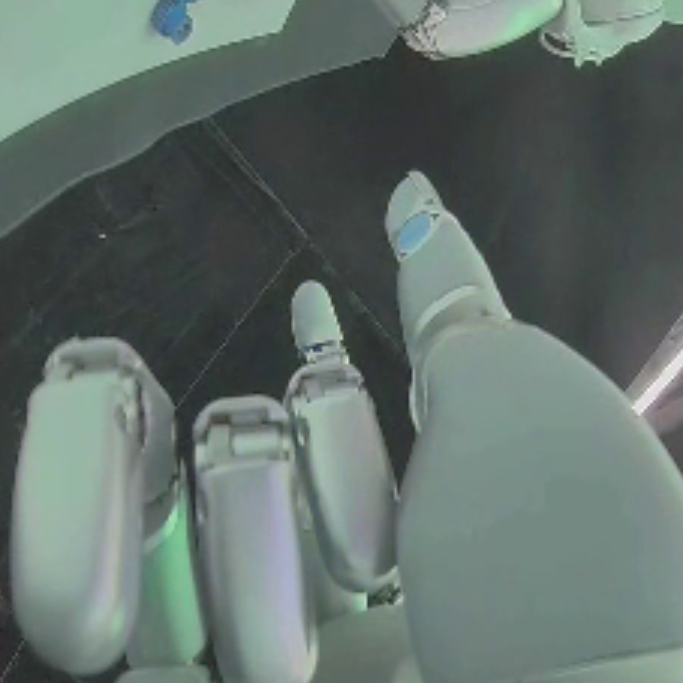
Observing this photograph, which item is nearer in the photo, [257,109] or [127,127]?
[127,127]

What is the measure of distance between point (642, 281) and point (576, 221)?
0.26m

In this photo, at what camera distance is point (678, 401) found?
2.15 meters

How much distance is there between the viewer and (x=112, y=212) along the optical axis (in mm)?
718

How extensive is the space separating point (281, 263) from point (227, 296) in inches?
6.87

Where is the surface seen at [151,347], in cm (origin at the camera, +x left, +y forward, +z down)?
(36.1, 74.2, 0.7)

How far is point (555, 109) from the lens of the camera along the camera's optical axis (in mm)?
710

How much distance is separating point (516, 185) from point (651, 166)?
332 mm

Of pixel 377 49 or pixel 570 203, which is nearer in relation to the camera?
pixel 377 49

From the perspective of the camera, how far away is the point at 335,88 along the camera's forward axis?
784 millimetres

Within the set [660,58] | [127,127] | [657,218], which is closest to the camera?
[127,127]

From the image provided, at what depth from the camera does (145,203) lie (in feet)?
2.52

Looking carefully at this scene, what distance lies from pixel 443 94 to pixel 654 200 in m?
0.54

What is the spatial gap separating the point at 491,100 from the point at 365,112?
261 millimetres

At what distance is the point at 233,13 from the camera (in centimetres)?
28.1

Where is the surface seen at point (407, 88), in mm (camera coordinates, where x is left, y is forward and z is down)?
(-119, 759, -412)

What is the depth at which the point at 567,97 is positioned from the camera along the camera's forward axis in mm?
690

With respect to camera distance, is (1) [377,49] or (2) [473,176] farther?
(2) [473,176]

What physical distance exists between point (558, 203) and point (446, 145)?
0.912ft

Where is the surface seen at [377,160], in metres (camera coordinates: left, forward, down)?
(-0.070, 0.850, -0.314)

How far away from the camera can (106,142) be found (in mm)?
264

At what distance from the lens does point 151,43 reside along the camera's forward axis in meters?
0.23

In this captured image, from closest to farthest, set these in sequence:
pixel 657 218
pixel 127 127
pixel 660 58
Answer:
pixel 127 127 < pixel 660 58 < pixel 657 218
